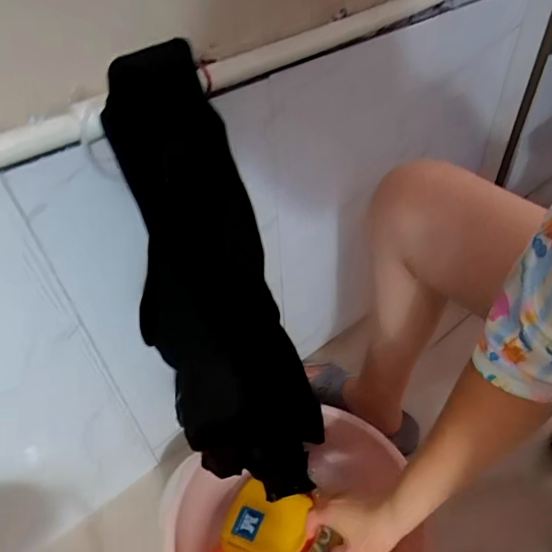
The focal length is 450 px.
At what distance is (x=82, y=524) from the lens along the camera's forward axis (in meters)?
0.768

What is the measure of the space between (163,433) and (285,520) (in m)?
0.257

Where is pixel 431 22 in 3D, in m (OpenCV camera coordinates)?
(0.238, -0.390, 0.693)

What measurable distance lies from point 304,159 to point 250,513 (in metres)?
0.567

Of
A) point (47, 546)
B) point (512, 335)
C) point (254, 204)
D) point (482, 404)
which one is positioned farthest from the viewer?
point (47, 546)

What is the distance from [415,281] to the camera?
0.596 metres

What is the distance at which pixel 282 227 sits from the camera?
2.345 feet

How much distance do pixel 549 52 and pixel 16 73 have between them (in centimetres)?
93.5

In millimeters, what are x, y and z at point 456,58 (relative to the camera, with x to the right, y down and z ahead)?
(316, -381, 788)

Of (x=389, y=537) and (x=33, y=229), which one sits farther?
(x=389, y=537)

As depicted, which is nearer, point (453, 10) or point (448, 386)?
point (453, 10)

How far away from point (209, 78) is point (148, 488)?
71.0cm

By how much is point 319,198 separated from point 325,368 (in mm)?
385

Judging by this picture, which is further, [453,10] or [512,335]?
[453,10]

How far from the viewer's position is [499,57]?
84.0cm

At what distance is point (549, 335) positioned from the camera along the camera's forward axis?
378 mm

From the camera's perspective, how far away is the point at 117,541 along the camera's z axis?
77.3cm

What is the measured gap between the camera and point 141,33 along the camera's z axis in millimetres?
315

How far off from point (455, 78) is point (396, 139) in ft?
0.490

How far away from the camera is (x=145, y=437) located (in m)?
0.780

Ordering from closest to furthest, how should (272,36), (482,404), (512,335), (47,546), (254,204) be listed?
(512,335), (482,404), (272,36), (254,204), (47,546)

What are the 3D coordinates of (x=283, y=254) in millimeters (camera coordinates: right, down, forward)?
(12, -35, 741)

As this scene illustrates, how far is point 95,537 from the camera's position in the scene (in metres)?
0.770
